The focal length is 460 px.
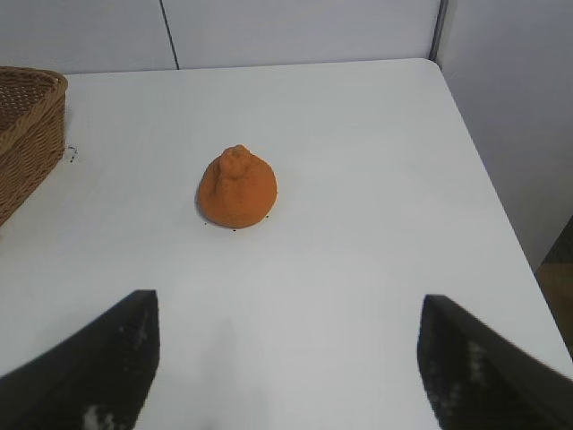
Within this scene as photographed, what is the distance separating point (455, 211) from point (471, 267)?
7.1 centimetres

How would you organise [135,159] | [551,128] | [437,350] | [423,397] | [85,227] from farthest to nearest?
[551,128]
[135,159]
[85,227]
[423,397]
[437,350]

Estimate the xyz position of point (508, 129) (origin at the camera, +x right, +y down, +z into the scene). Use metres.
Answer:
(0.366, -0.126, 0.772)

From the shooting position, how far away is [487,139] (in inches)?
31.07

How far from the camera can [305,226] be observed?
473 mm

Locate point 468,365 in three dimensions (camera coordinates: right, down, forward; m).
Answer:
(0.037, 0.033, 0.094)

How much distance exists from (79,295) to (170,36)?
1.336ft

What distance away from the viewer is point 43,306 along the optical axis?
1.366ft

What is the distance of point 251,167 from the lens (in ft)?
1.520

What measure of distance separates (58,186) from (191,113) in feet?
0.629

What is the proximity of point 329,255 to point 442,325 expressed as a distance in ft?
1.112

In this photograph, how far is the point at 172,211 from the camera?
0.494m

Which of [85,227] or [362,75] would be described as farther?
[362,75]

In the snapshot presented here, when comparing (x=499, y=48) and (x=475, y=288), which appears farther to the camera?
(x=499, y=48)

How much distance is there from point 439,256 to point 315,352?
0.154m

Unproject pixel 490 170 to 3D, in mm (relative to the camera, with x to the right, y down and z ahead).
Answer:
(367, -63, 845)

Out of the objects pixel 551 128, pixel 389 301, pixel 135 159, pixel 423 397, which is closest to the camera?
pixel 423 397

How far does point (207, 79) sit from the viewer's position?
0.685m

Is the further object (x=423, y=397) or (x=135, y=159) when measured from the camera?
(x=135, y=159)

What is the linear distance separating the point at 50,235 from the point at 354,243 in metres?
0.310

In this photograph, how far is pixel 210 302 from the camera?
1.352 ft

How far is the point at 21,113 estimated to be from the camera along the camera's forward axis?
498mm

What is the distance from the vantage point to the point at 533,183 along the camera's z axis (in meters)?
0.874
